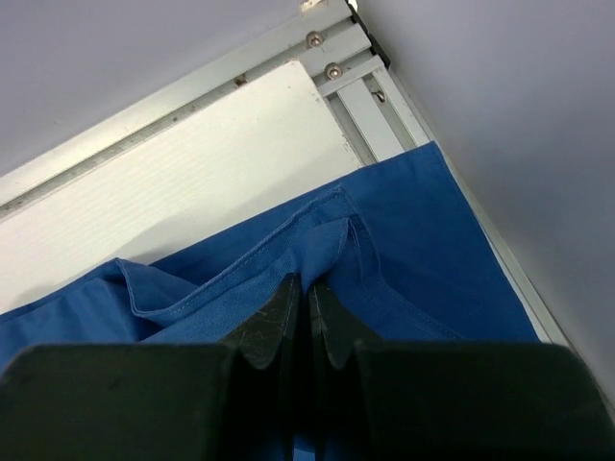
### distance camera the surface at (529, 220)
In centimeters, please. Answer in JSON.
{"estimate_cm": 22.7}

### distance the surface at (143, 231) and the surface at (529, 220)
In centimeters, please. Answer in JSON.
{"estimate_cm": 24.5}

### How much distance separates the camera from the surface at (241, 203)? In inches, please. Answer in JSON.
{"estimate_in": 9.9}

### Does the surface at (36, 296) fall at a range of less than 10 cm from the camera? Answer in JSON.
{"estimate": false}

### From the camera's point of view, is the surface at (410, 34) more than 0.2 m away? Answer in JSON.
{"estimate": true}

